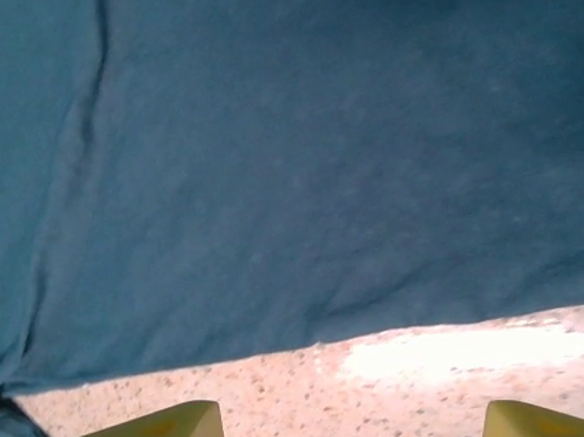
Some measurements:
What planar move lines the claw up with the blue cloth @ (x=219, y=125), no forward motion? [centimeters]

Needs 4.4 centimeters left and 2.3 centimeters up to point at the blue cloth.

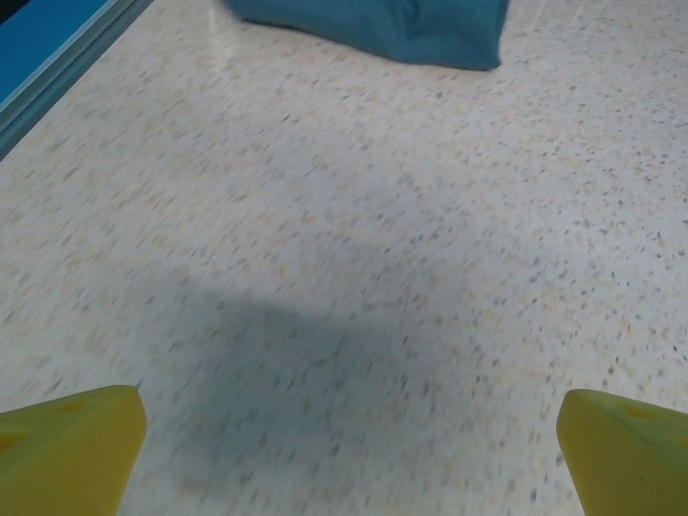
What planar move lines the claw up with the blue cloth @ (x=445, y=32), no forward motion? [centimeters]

Needs 5.9 centimeters right and 8.0 centimeters up to point at the blue cloth.

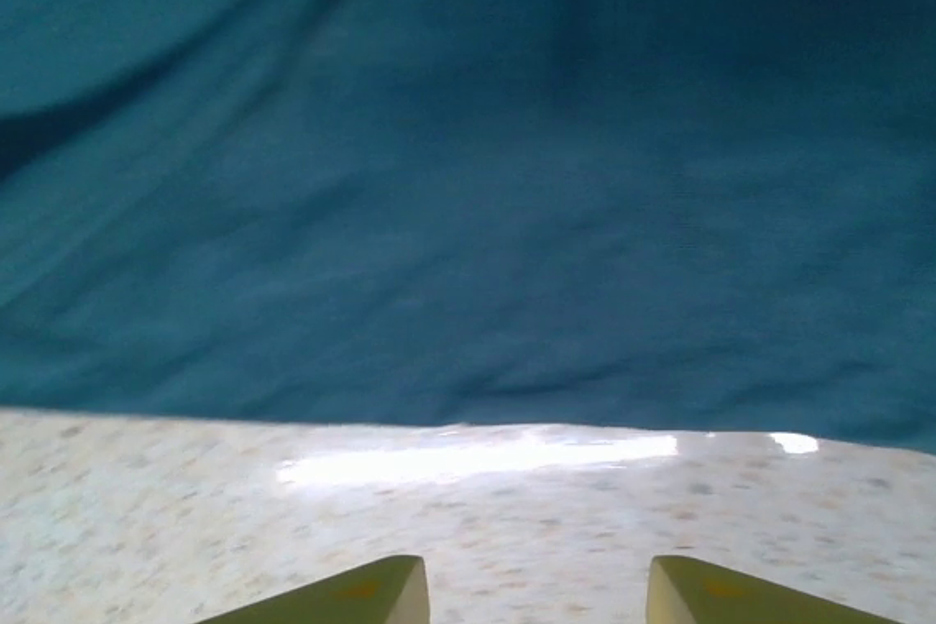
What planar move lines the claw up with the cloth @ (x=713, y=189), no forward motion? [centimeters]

Needs 4.4 centimeters right and 3.7 centimeters up to point at the cloth.

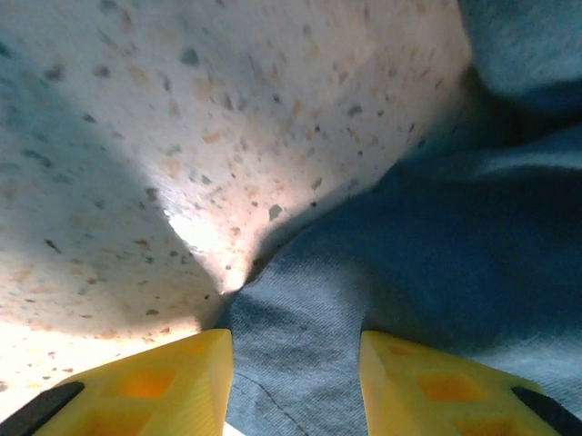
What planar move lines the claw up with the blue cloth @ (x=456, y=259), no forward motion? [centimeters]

Needs 3.5 centimeters right and 2.9 centimeters up to point at the blue cloth @ (x=456, y=259).

